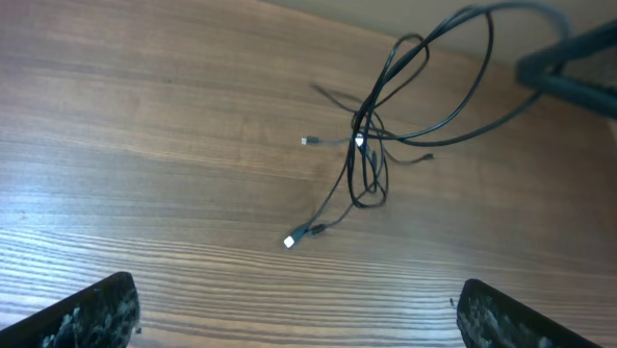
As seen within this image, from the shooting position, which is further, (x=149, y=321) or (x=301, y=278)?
(x=301, y=278)

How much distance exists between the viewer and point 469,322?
0.298ft

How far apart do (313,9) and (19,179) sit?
604mm

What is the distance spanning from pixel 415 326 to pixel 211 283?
0.31m

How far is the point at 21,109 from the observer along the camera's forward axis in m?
0.46

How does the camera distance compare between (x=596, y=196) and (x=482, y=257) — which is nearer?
(x=482, y=257)

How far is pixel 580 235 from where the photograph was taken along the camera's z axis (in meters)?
0.71

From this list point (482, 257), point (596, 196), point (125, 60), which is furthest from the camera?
point (596, 196)

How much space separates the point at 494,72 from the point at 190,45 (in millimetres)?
719

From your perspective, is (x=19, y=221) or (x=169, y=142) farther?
(x=169, y=142)

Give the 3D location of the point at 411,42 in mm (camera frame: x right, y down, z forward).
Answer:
(240, -307, 789)

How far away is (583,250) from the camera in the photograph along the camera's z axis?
69.2 cm

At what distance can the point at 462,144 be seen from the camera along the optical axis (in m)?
0.71

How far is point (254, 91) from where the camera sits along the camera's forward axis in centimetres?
59.4

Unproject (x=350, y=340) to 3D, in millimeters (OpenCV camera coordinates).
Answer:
(59, 235, 476)

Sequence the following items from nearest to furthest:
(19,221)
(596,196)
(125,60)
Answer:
1. (19,221)
2. (125,60)
3. (596,196)

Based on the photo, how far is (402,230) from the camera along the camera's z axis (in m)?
0.57

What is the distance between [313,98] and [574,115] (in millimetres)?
729

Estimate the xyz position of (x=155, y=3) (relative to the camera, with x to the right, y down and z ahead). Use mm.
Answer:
(-279, -310, 604)

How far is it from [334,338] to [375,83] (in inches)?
18.94

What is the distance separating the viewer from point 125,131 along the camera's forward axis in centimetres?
49.2

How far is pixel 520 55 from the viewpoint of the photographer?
85.0 centimetres

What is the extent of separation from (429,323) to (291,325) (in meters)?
0.22
